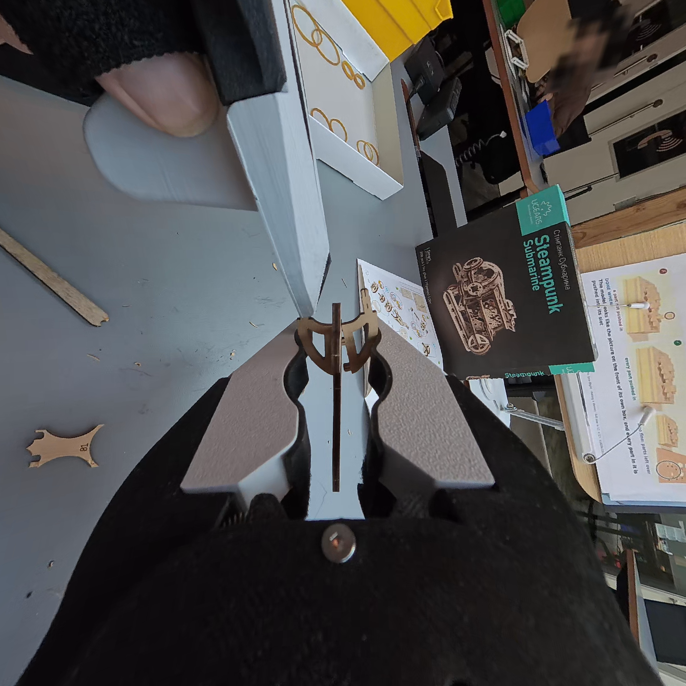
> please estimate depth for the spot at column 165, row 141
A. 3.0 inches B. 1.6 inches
A
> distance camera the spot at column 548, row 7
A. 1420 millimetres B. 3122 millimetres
A
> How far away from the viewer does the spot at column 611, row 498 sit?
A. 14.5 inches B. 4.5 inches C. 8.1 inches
A
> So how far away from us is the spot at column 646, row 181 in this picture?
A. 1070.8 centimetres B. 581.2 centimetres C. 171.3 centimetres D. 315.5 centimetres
D
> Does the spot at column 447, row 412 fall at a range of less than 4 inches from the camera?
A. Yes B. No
A
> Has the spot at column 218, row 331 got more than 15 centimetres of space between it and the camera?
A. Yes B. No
A
